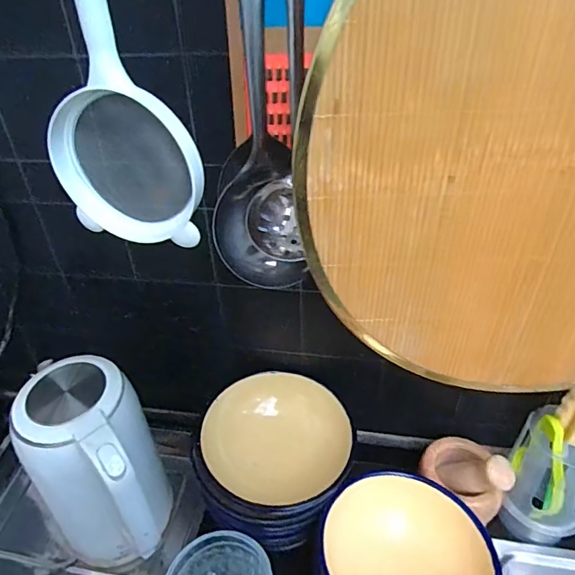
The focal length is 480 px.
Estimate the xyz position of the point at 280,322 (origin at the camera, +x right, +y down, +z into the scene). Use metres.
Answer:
(-0.011, 0.051, 0.721)

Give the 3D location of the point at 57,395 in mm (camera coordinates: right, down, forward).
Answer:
(-277, 128, 575)

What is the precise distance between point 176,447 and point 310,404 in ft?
0.777

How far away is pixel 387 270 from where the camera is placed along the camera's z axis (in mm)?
362

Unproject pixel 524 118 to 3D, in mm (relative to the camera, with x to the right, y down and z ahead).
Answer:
(145, -104, 294)

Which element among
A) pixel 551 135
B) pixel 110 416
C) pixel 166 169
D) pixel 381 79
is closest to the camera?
pixel 381 79

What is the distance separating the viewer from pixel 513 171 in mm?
316

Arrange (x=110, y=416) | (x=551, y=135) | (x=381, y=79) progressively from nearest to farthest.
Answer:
(x=381, y=79) < (x=551, y=135) < (x=110, y=416)

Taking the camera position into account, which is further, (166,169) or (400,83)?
(166,169)

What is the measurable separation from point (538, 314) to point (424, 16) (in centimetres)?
25.9

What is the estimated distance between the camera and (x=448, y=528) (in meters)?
0.570

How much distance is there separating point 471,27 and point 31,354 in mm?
709

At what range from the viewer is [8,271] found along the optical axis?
65.6cm

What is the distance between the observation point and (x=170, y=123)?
315 millimetres

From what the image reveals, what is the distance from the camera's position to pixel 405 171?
310mm

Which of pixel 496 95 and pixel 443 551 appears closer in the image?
pixel 496 95

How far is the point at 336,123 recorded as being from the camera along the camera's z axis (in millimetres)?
287

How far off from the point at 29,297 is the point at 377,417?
0.557m

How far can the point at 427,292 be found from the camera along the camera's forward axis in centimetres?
37.8

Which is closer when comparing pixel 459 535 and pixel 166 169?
pixel 166 169

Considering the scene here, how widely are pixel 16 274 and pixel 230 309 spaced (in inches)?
11.90

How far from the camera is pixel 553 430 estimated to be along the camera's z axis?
1.950 ft

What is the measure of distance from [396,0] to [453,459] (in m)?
0.587
